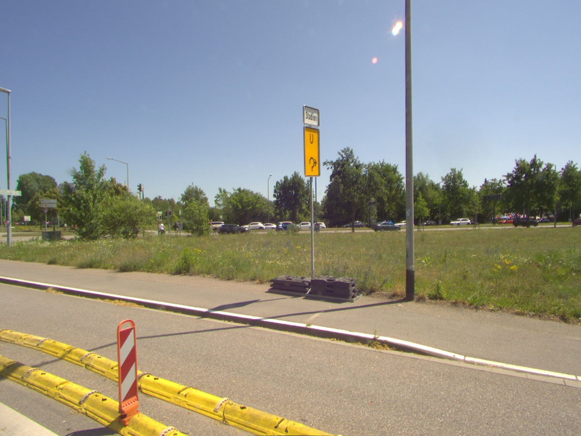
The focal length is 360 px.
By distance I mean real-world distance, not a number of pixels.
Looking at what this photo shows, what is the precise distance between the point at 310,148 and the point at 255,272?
344 cm

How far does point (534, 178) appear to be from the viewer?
53255mm

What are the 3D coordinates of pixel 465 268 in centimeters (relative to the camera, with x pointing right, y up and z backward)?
(444, -124, -905)

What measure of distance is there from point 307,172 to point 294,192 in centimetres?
6449

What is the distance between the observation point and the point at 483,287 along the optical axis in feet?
22.4

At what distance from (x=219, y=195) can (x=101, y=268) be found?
60.2 meters

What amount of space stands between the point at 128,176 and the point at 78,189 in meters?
28.0

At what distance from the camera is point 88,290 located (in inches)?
312

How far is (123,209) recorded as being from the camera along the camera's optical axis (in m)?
25.7

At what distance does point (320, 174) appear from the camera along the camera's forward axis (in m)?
7.29

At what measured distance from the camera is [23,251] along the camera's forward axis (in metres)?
15.6

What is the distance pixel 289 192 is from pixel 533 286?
204 feet

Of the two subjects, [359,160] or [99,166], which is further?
[359,160]

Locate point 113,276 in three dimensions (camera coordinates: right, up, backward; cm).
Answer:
(-489, -155, -978)

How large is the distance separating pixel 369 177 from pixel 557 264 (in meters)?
37.2

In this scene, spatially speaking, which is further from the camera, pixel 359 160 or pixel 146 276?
pixel 359 160

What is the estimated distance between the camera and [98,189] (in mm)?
25182

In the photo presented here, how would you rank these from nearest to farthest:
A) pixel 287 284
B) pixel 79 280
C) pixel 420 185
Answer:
pixel 287 284
pixel 79 280
pixel 420 185

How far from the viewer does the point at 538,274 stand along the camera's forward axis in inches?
332

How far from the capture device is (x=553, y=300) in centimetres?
605

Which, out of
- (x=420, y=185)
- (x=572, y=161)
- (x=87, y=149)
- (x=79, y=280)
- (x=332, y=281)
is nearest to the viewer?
(x=332, y=281)

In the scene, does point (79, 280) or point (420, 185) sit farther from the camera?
point (420, 185)

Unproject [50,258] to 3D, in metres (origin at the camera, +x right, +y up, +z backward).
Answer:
(-8.94, -1.44, -13.24)
